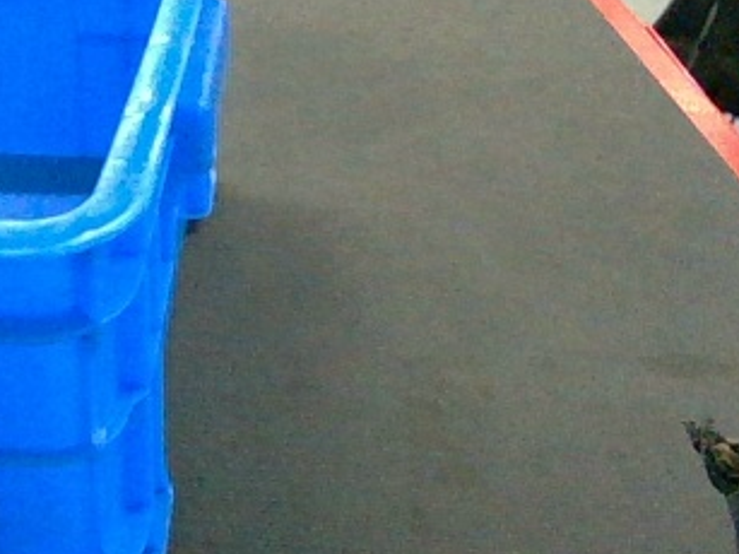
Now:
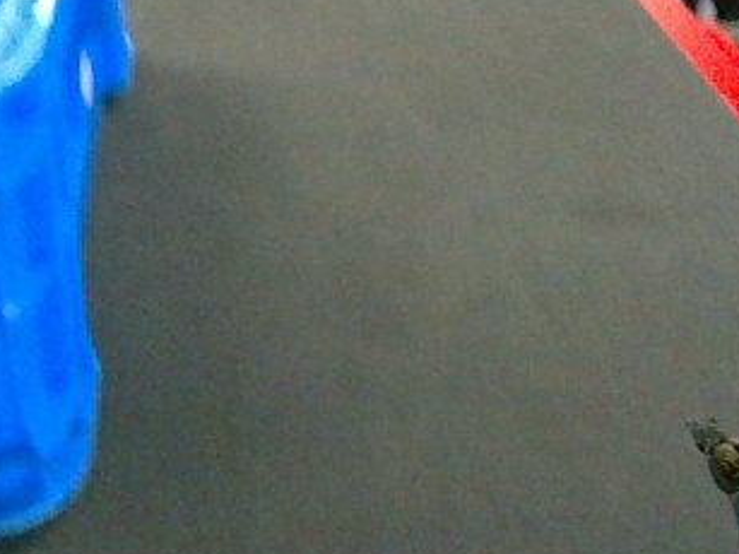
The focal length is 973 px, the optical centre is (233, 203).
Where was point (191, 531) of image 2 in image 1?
out of view
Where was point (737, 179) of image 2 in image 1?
out of view
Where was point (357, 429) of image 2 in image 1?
out of view
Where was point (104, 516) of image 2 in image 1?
out of view
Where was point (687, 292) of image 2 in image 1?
out of view
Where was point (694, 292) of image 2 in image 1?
out of view
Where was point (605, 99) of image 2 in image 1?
[681, 247]
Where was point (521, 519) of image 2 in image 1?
out of view
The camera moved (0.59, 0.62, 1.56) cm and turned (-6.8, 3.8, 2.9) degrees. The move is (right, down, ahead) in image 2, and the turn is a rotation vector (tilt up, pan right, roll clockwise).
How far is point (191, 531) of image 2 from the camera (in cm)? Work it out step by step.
Match in image 1: out of view, so can't triangulate
Depth by eye ≈ 31.0 cm
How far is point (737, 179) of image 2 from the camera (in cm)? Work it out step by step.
Match in image 1: out of view, so can't triangulate
Depth by eye ≈ 46.8 cm
